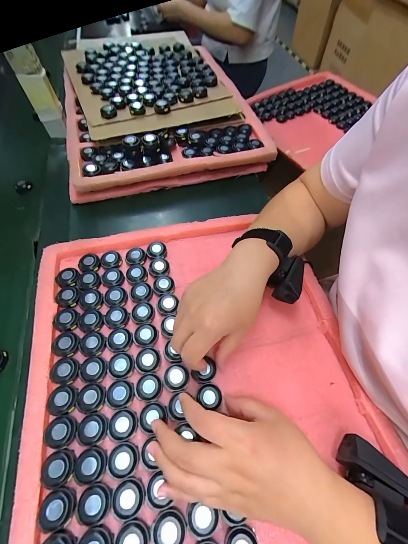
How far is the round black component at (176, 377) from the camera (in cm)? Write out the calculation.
Edges: (176, 364), (176, 391)
Actual size ≈ 3.1 cm
Apparent size = 391 - 364 = 27 px
Focal length ≈ 250 px
Depth = focal length × actual size / apparent size = 250 × 3.1 / 27 = 28.7 cm
